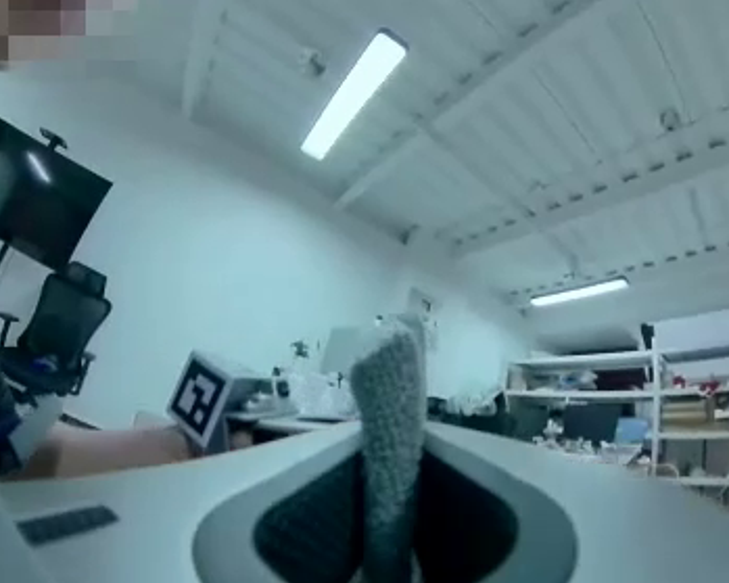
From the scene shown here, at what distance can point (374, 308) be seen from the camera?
3.249 meters

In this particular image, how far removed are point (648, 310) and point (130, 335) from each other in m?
5.639

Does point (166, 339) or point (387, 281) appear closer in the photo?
point (166, 339)

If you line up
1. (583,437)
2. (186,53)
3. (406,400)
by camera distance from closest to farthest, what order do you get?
1. (406,400)
2. (186,53)
3. (583,437)

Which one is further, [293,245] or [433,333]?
[433,333]

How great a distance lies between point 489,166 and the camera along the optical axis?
2438mm

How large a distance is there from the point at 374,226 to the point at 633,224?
2.744 m

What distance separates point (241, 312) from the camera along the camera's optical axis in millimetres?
2613

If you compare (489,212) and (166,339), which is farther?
(489,212)

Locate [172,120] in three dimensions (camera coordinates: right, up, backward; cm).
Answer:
(-184.4, 156.0, -249.7)

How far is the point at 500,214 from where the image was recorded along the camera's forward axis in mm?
2979

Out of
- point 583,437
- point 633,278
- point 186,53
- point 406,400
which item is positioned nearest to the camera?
point 406,400

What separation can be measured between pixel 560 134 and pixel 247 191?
2.727 m

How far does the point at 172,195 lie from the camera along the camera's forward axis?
244.8cm

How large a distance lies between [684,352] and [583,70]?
3.021 m

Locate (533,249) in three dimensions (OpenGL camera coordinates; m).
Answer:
(1.888, 0.448, -3.196)

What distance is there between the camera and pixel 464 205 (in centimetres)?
301.3

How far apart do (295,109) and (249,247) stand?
1261 millimetres

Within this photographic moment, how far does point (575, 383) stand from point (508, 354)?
982mm

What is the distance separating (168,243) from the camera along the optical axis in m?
2.396

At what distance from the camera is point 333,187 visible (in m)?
3.277

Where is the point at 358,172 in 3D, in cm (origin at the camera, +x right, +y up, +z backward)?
(-7.4, 117.4, -297.4)

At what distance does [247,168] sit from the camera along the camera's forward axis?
2.820m
